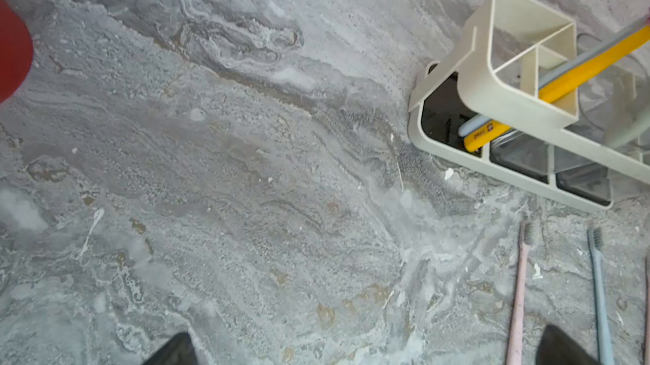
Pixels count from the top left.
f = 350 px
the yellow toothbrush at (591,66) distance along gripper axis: 155 millimeters.
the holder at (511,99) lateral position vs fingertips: Right: 93 millimeters.
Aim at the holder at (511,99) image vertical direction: Up.
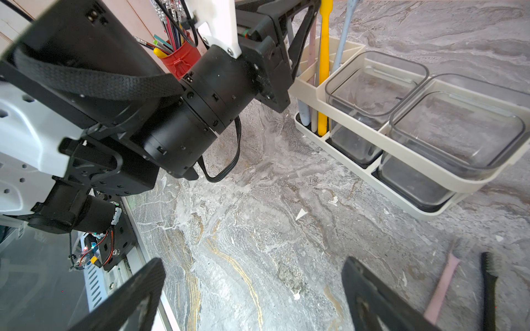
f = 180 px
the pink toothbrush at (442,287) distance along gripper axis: 55 millimeters.
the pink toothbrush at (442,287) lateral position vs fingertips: Right: 190 millimeters.
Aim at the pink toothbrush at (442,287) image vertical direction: Down.
